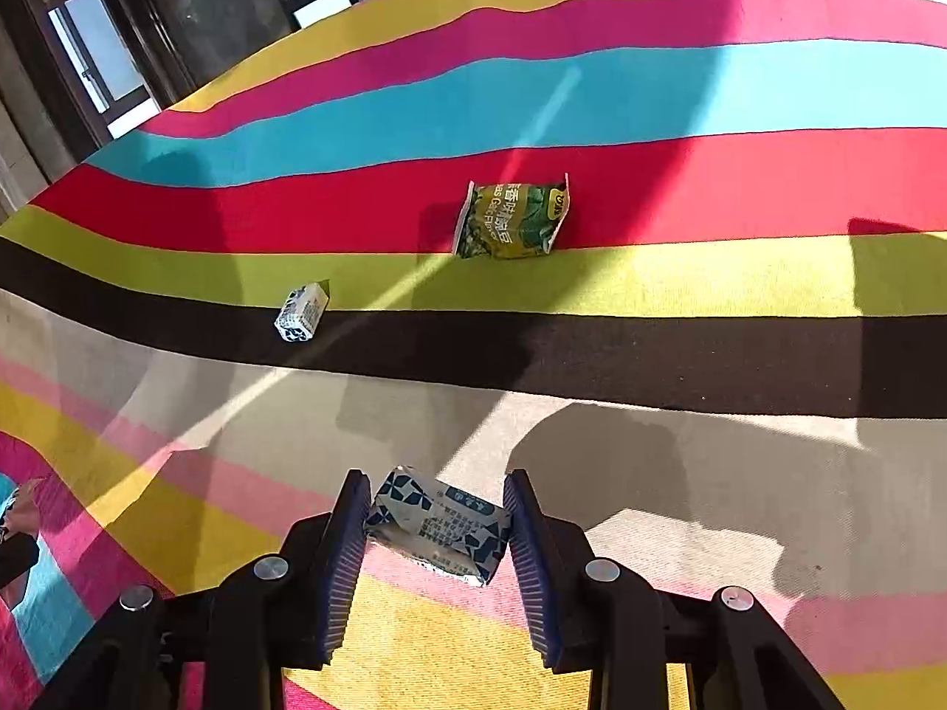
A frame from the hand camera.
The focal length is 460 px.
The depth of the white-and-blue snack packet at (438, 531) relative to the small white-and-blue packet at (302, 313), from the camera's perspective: closer.
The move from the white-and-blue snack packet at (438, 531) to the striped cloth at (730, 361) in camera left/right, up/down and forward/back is 11 centimeters to the right, 4 centimeters up and 4 centimeters forward.
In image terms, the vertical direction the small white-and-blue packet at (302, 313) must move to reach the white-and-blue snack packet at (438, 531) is down.
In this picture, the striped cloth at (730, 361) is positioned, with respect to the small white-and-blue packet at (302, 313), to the right.
